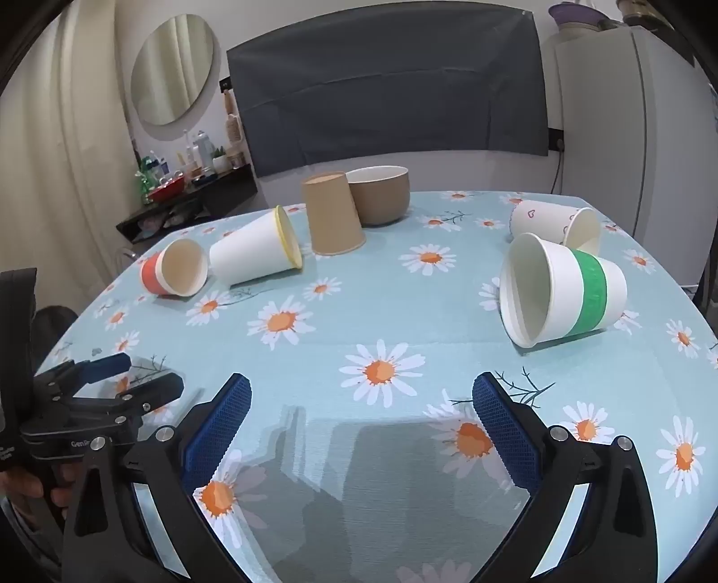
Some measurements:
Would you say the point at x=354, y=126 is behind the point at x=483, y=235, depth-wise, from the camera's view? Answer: Yep
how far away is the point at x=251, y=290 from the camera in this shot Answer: ~28.4 centimeters
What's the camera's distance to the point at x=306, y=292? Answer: ~26.5 centimeters
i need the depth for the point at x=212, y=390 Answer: ~18.0 centimeters
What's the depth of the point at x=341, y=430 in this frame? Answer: ~14.6 centimeters
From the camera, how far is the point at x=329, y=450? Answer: ~13.7 centimeters
